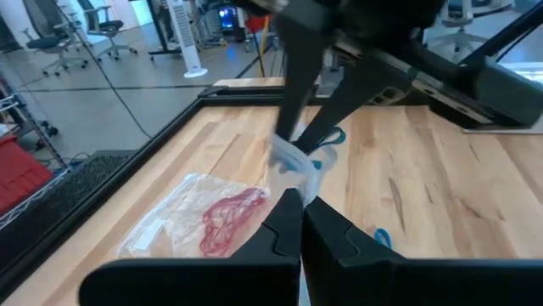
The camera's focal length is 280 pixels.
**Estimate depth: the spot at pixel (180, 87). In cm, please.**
I'd say 326.7 cm.

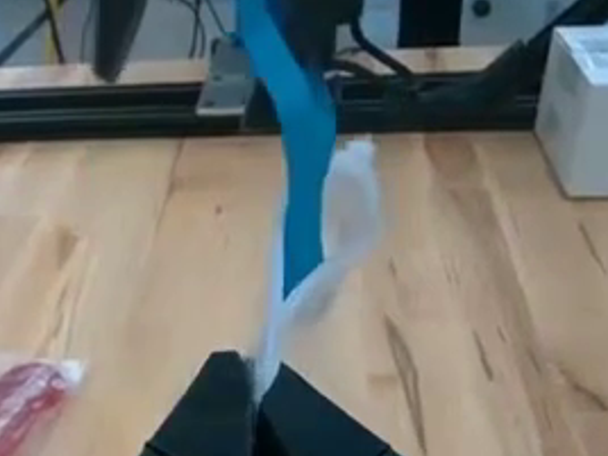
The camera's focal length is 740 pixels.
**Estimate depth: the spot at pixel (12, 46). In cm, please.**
I'd say 321.4 cm.

